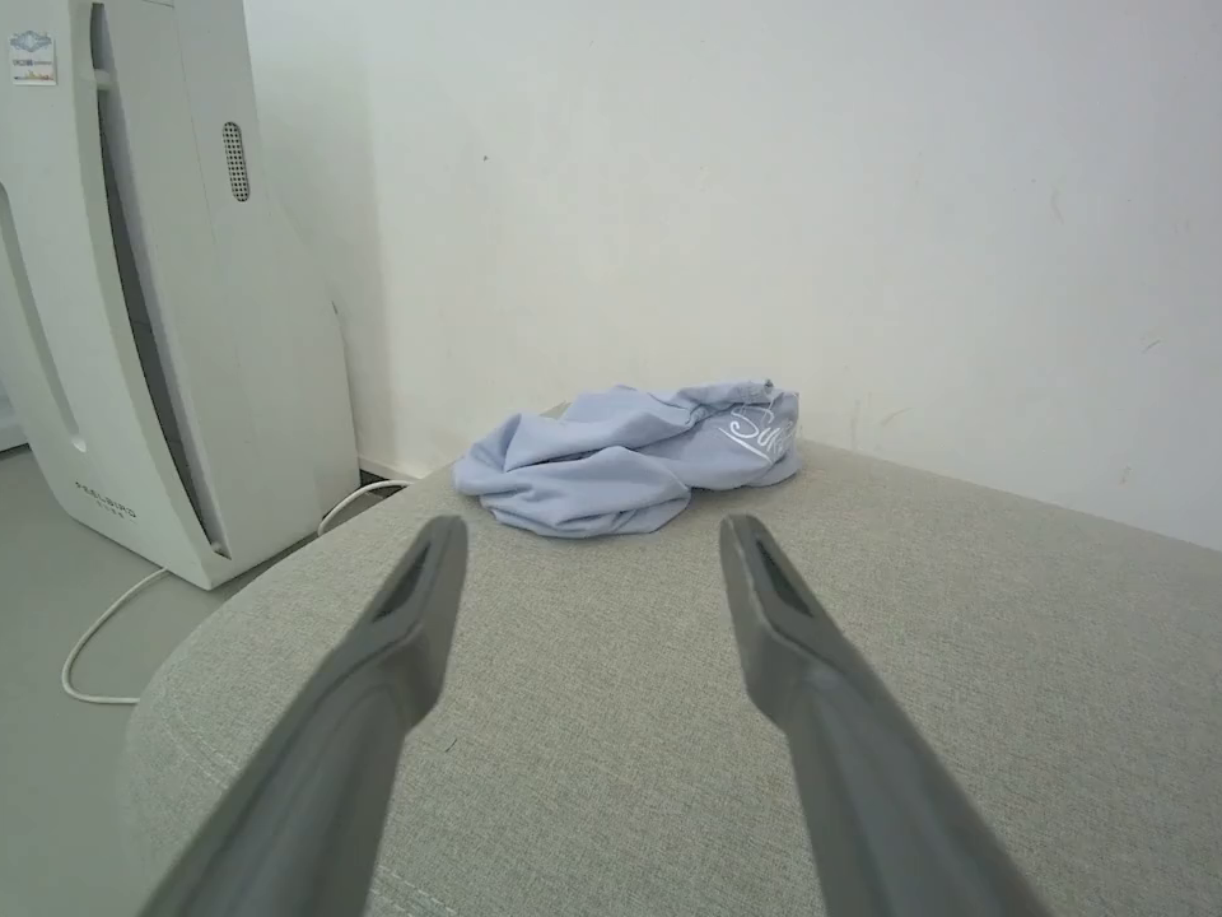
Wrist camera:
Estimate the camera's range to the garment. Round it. 0.39 m
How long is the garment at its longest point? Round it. 0.24 m
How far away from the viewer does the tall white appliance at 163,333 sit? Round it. 0.72 m
